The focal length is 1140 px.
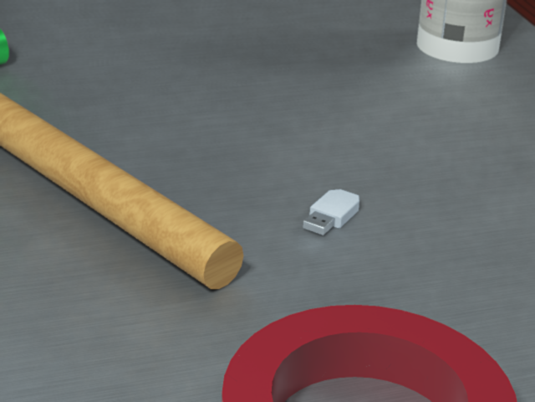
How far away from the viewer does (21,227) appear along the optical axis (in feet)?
1.88

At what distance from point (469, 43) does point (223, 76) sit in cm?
16.7

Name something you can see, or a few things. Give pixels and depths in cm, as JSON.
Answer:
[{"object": "USB stick", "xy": [332, 211], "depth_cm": 58.3}]

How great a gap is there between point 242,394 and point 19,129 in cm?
24.4

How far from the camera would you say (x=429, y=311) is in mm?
525

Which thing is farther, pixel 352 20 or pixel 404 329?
pixel 352 20

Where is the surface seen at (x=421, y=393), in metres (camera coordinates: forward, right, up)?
(0.474, 0.064, -0.080)

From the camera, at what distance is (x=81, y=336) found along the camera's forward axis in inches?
19.68

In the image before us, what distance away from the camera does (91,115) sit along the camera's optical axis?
680 mm

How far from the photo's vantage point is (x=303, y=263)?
0.56 metres

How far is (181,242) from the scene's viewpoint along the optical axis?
20.83 inches

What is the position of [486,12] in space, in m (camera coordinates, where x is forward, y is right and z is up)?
(0.748, 0.144, 0.124)

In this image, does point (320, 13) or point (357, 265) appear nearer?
point (357, 265)

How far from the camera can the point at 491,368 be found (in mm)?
454

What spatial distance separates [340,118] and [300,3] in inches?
7.29

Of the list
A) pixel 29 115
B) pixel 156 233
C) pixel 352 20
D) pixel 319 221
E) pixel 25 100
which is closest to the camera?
pixel 156 233

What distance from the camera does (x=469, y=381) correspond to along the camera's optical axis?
1.465 ft

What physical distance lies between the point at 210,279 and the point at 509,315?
0.457 feet
